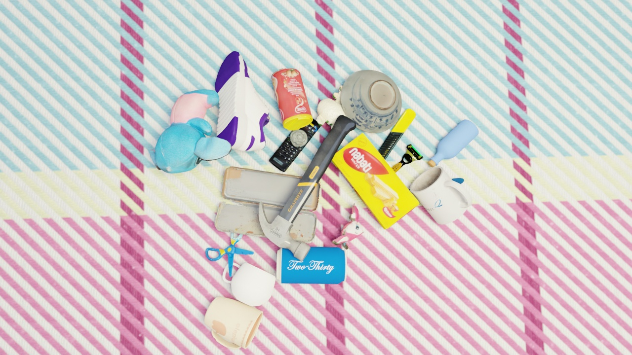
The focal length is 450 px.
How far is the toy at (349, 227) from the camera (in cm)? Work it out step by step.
Edges: (356, 206), (334, 244)
Physical span ≈ 9.6 cm
Span in pixels = √((356 - 334)² + (244 - 206)²) = 44 px
Depth = focal length · physical span / span in pixels = 450 · 9.6 / 44 = 98.2 cm
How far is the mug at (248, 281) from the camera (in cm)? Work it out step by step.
Edges: (222, 272), (271, 295)
Physical span ≈ 11.5 cm
Span in pixels = √((271 - 222)² + (295 - 272)²) = 54 px
Depth = focal length · physical span / span in pixels = 450 · 11.5 / 54 = 95.8 cm
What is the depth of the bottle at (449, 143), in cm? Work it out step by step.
Edges: (429, 165), (474, 123)
Physical span ≈ 13.8 cm
Span in pixels = √((474 - 429)² + (165 - 123)²) = 62 px
Depth = focal length · physical span / span in pixels = 450 · 13.8 / 62 = 100.2 cm
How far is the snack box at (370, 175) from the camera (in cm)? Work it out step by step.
Edges: (346, 144), (403, 216)
Physical span ≈ 20.2 cm
Span in pixels = √((403 - 346)² + (216 - 144)²) = 92 px
Depth = focal length · physical span / span in pixels = 450 · 20.2 / 92 = 98.8 cm
